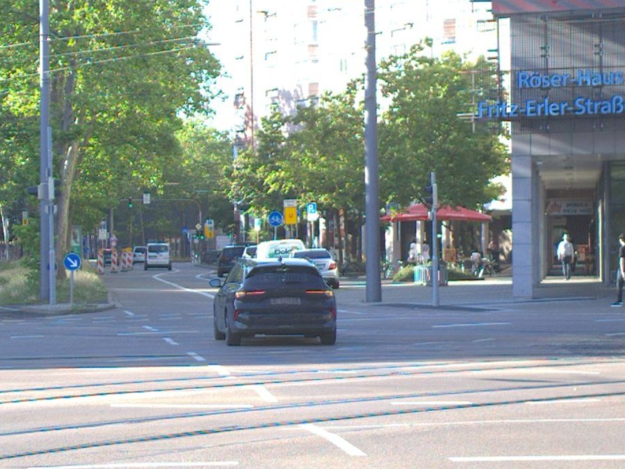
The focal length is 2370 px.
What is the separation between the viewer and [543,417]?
21070 mm

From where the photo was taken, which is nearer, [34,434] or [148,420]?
[34,434]

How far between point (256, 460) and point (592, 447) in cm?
270

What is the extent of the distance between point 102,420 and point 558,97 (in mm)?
42970

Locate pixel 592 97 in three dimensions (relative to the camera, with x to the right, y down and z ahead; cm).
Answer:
(756, -370, 6435)

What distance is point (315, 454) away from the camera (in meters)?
17.7

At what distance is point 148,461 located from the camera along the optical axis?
17.3 metres

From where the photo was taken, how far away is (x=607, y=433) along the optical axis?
63.0ft

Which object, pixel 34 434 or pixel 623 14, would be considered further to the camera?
pixel 623 14

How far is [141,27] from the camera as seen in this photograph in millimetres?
78700

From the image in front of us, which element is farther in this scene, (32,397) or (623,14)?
(623,14)

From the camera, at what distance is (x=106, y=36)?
74905 mm

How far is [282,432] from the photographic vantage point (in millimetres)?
20046

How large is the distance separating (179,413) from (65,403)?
1678 millimetres

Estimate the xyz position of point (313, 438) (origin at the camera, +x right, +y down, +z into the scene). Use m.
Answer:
(0.01, 1.63, 19.04)

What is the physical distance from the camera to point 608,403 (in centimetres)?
2307

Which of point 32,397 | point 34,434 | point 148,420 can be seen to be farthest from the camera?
point 32,397

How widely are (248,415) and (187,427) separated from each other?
124 cm

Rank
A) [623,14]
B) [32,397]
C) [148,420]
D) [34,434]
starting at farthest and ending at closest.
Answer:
1. [623,14]
2. [32,397]
3. [148,420]
4. [34,434]

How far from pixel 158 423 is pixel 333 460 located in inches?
160

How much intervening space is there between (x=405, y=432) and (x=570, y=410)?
2.79 metres

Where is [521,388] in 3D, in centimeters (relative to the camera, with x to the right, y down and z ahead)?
(226, 166, 2563)

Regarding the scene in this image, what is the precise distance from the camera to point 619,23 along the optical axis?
64.1 m
